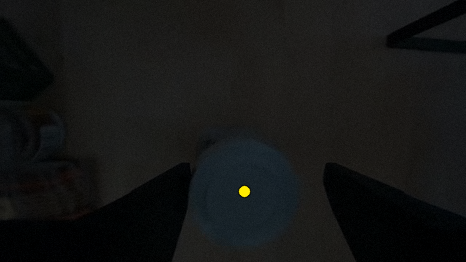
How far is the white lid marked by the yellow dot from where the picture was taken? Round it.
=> Looks like 0.09 meters.
